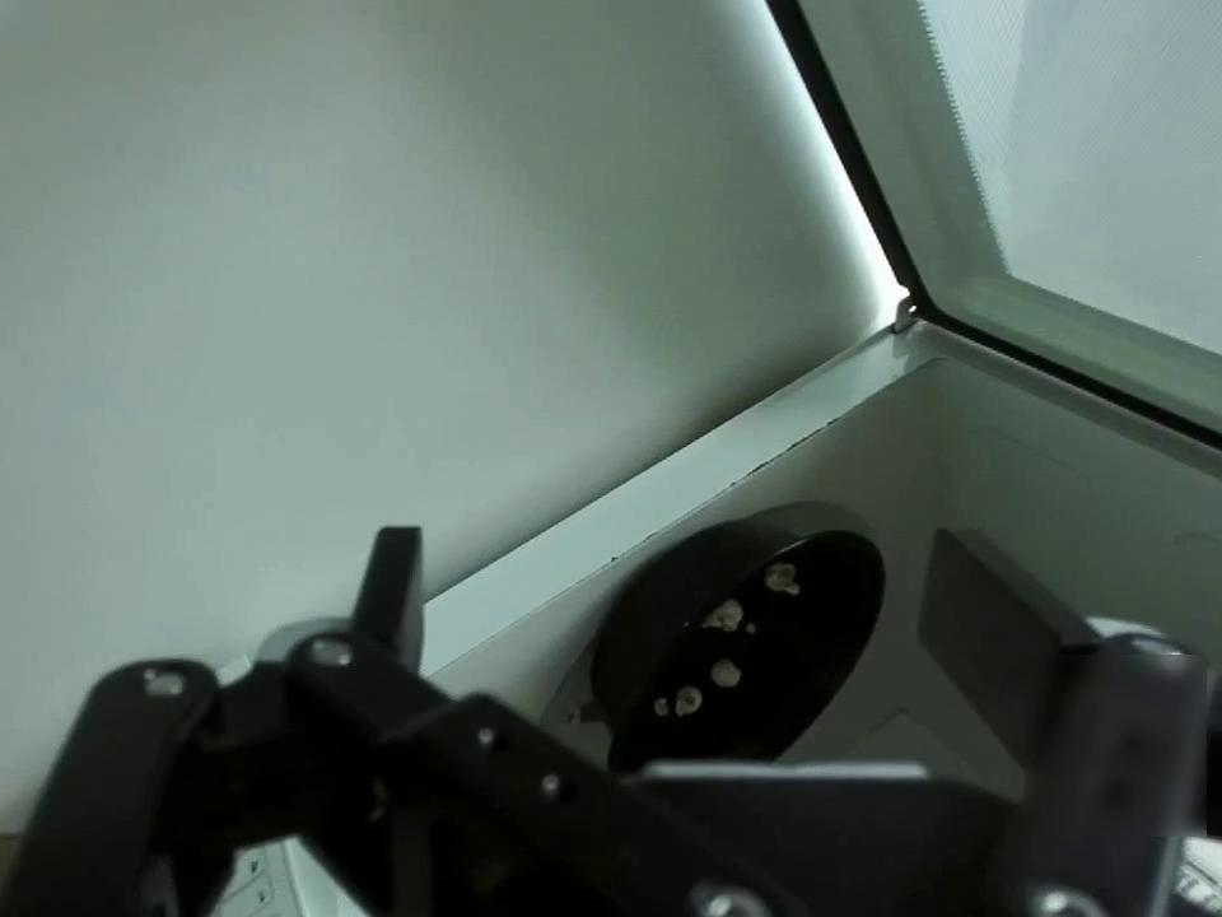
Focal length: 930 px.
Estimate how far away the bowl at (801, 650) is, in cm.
51.5
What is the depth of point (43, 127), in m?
0.294
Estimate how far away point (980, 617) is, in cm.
14.2
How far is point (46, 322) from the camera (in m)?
0.323
